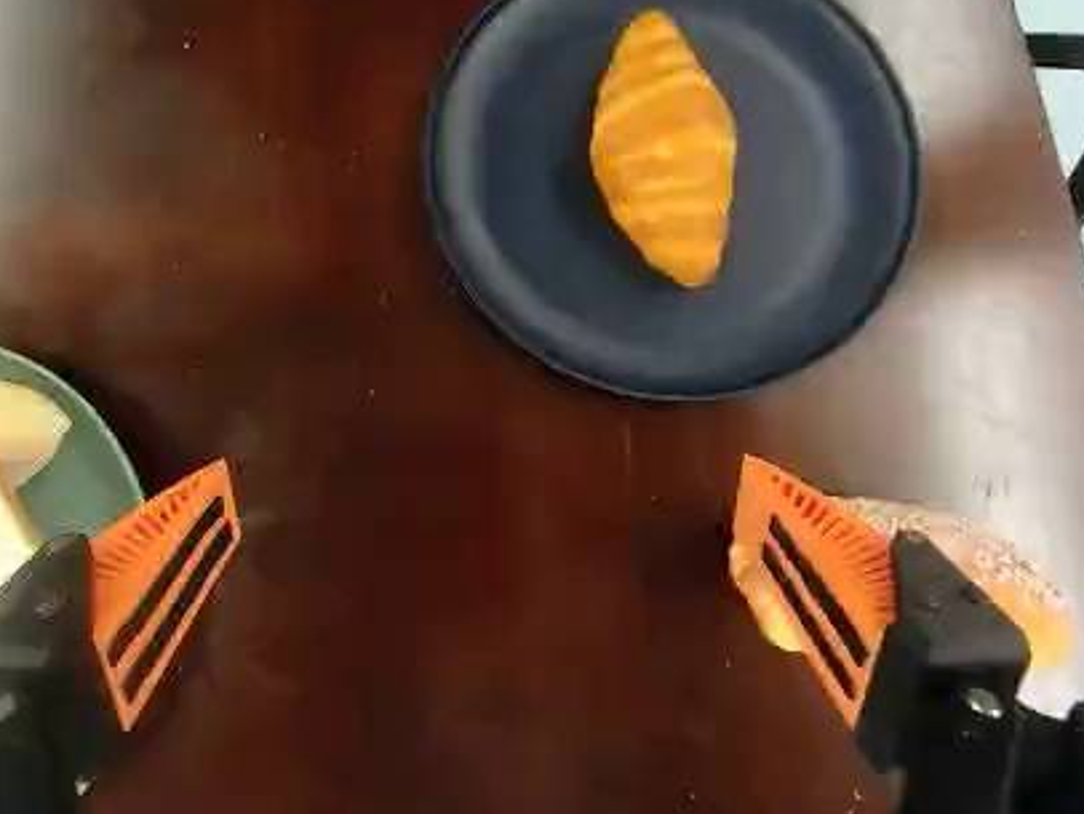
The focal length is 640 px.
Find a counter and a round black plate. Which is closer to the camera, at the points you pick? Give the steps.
Counter: at (380, 753), depth ≈ 29.8 cm
Round black plate: at (823, 254), depth ≈ 33.5 cm
Depths: 29.8 < 33.5
Answer: counter
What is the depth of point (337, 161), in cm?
34.8
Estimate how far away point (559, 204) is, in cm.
34.0
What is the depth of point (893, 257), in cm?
32.4
